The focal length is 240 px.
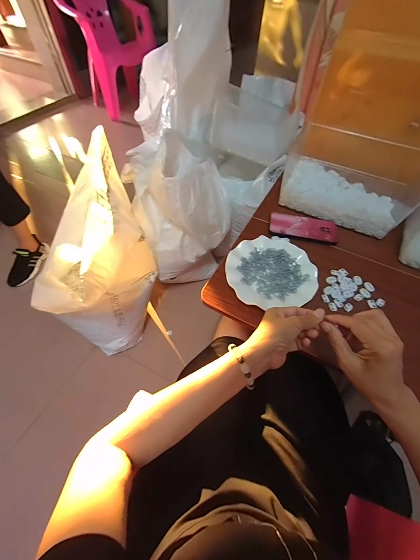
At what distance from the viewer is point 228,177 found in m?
1.021

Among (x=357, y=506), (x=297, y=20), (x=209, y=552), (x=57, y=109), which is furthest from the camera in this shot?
(x=57, y=109)

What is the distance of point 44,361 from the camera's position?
3.882 feet

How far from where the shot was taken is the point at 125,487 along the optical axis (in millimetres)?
237

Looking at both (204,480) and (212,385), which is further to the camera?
(204,480)

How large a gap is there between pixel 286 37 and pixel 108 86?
4.254ft

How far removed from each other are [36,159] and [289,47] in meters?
1.773

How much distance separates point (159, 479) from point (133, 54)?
2638mm

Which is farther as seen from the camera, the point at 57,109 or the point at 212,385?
the point at 57,109

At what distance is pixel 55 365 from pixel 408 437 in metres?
1.406

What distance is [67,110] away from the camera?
2.182 meters

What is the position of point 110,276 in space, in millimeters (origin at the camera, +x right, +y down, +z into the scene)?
(-256, -9, 617)

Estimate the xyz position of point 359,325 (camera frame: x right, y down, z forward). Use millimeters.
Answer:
(192, 59, 308)

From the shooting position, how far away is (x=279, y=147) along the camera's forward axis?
0.874m

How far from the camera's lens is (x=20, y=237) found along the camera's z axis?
3.414 feet

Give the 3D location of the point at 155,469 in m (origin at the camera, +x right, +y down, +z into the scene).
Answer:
(-0.091, 0.314, 0.396)

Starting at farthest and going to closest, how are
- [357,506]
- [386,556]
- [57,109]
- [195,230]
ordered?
[57,109], [195,230], [357,506], [386,556]

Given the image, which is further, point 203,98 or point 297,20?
point 297,20

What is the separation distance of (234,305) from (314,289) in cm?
16.2

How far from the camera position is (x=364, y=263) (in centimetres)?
53.2

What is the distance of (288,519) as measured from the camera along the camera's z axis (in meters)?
0.345

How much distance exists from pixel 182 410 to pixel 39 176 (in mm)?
1801

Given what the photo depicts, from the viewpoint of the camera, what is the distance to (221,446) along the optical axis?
1.498ft
